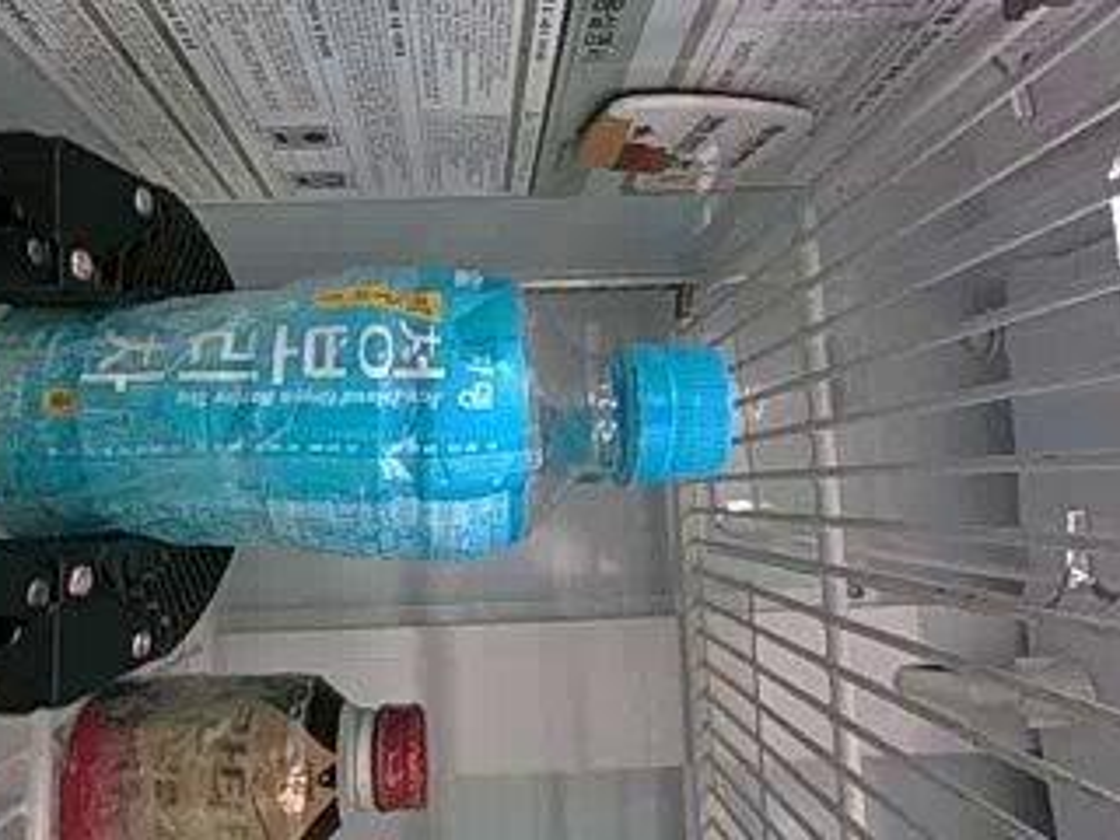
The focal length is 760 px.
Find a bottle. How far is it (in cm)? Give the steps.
Location: (204, 757)
Endpoints: (64, 757), (425, 757)
Apparent size = 425 - 64 = 361 px
Physical size ≈ 12.5 cm
Distance from the camera = focal length · physical size / apparent size = 760 · 12.5 / 361 = 26.3 cm
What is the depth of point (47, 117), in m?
0.228
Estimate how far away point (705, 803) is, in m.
0.412
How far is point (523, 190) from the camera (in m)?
0.300
